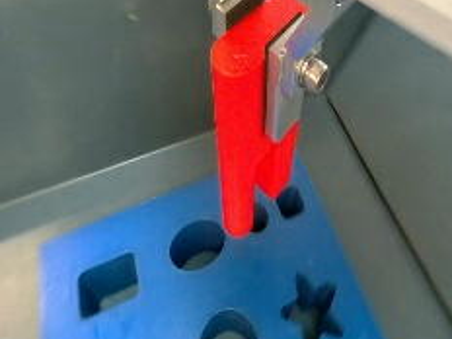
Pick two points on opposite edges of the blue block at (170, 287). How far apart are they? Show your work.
Real size ≈ 24.3 cm
Endpoints: (41, 287), (357, 287)
Apparent size = 357 - 41 = 316 px
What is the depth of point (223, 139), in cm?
14.5
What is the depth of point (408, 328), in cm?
27.5
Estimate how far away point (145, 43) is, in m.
0.294
